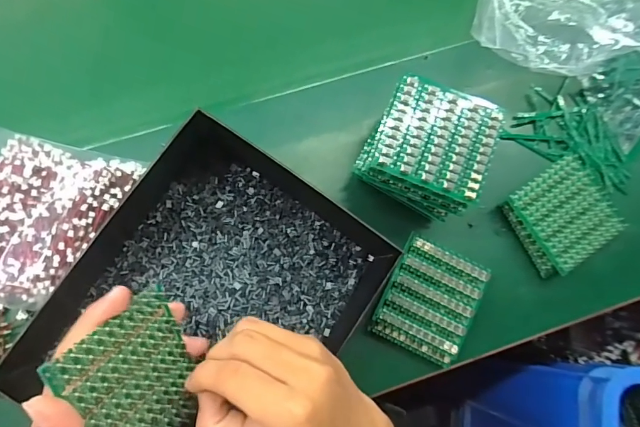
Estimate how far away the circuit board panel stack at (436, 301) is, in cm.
37.9
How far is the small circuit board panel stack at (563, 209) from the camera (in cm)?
39.4
